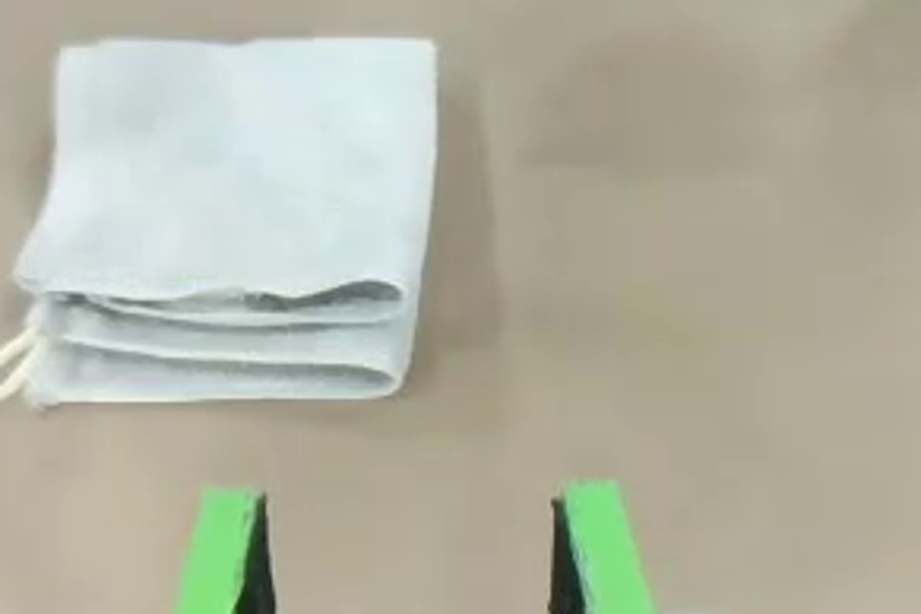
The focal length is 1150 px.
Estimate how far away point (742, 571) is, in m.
0.427
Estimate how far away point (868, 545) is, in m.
0.431
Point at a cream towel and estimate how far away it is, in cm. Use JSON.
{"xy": [242, 210], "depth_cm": 52.4}
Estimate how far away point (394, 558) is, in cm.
43.5
